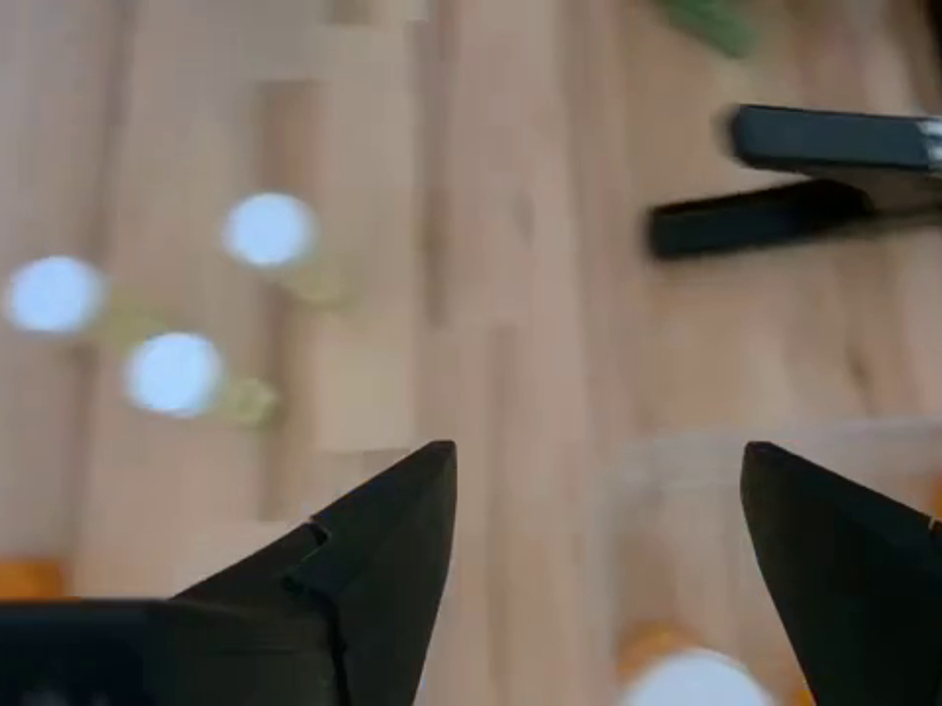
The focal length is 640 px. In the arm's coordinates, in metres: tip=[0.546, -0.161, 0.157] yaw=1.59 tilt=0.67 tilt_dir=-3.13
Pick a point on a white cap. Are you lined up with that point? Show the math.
White cap: at (55, 293)
Where the gripper would land, going straight down: (576, 518)
Offset right in the picture: about -0.174 m
Offset up in the picture: about 0.068 m
Picture right, in the arm's axes = (cos(yaw), sin(yaw)) = (cos(1.59), sin(1.59)) = (-0.019, 1.000)
Picture up, in the arm's axes = (-sin(yaw), cos(yaw)) = (-1.000, -0.019)
Move = offset right * picture right + offset up * picture up = -0.174 * (-0.019, 1.000) + 0.068 * (-1.000, -0.019) = (-0.065, -0.175) m
Goal = tip + move = (0.546, -0.161) + (-0.065, -0.175) = (0.481, -0.336) m
Distance to move = sqrt((-0.065)^2 + (-0.175)^2) = 0.187 m
Lined up (within 0.02 m)? 0.187 >= 0.02, so no
